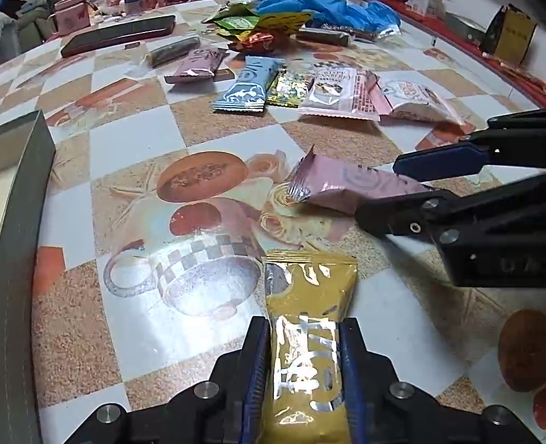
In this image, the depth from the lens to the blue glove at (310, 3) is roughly 13.9 inches.
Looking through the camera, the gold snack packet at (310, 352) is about 4.1 inches away.
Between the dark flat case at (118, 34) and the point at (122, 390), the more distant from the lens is the dark flat case at (118, 34).
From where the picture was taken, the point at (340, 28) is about 13.9 inches away.
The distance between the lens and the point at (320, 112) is 8.5 inches.
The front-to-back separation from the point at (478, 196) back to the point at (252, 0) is 10.7 inches.
